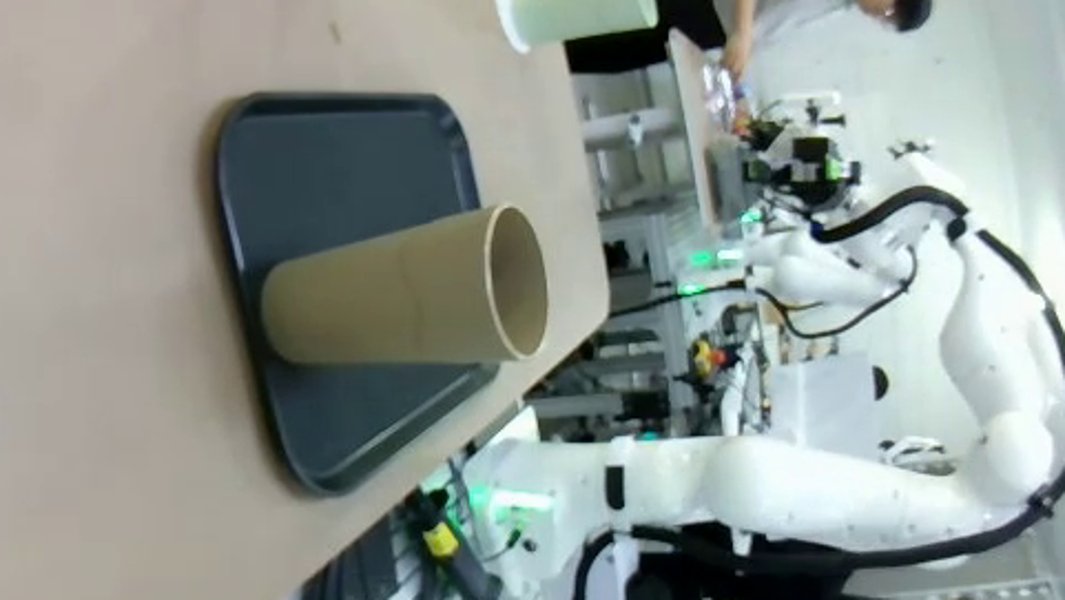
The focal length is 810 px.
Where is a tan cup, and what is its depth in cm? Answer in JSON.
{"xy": [446, 291], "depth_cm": 40.6}
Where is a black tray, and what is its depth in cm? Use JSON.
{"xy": [324, 173], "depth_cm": 55.1}
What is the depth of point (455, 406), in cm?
66.4
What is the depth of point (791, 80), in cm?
437.9
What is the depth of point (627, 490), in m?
0.95
